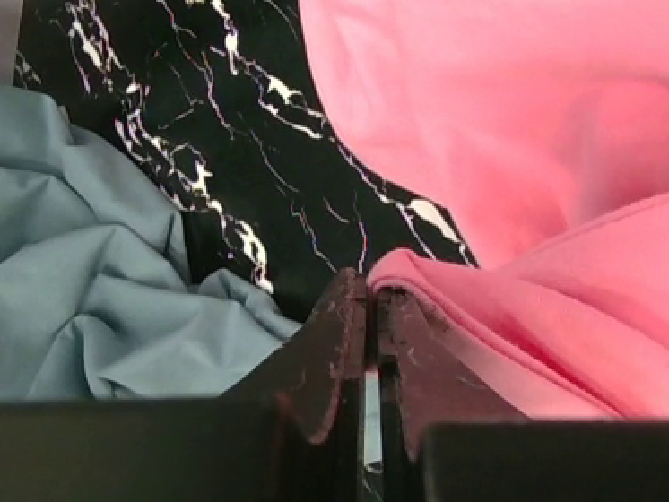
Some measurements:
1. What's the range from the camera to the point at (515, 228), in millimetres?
220 millimetres
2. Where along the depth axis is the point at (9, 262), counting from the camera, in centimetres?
41.3 centimetres
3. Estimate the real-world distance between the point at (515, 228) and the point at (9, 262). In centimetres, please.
31.0 centimetres
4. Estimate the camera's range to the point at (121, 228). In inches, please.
16.4 inches
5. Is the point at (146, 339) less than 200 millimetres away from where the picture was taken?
No
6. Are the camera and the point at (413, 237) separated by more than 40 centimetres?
No
